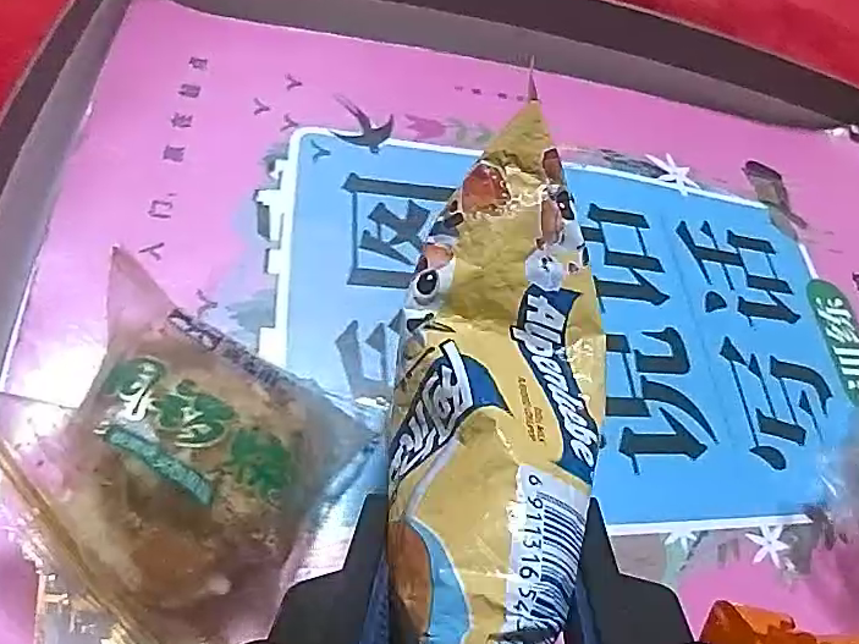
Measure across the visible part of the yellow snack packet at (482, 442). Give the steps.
Actual size ≈ 3.1 cm
Edges: (391, 433), (598, 455)
Apparent size = √((598 − 391)² + (455 − 433)²) = 208 px
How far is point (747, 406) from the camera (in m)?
0.19
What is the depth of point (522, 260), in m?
0.12
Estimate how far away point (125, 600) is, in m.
0.10
